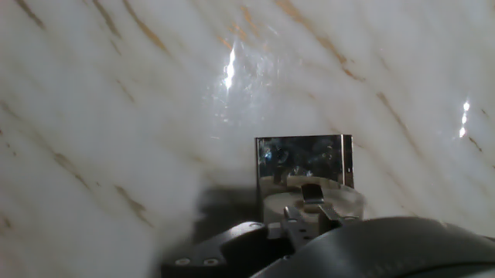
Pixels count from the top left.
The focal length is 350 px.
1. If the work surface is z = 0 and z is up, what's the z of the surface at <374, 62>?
about 0.0 in
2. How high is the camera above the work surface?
about 14.7 in
